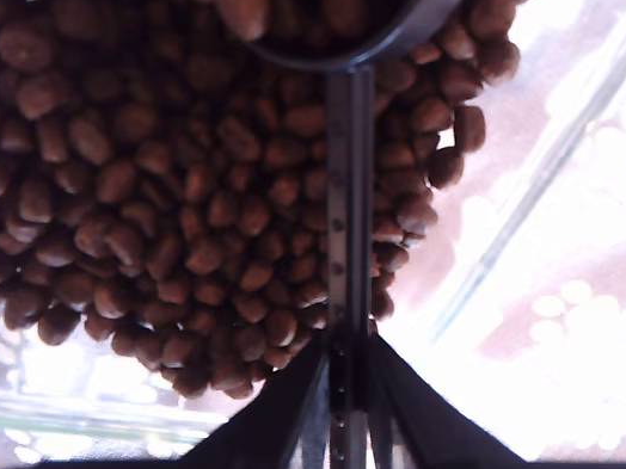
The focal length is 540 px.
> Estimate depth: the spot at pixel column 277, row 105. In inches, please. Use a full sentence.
The spot at pixel column 277, row 105 sits 4.6 inches from the camera.
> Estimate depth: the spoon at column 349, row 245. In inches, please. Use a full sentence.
The spoon at column 349, row 245 sits 4.2 inches from the camera.
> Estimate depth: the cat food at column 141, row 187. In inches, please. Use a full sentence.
The cat food at column 141, row 187 sits 4.5 inches from the camera.
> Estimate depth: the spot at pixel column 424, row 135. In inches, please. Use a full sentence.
The spot at pixel column 424, row 135 sits 4.6 inches from the camera.
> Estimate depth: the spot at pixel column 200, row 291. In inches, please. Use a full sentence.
The spot at pixel column 200, row 291 sits 4.9 inches from the camera.
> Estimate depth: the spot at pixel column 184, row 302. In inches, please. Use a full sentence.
The spot at pixel column 184, row 302 sits 5.0 inches from the camera.
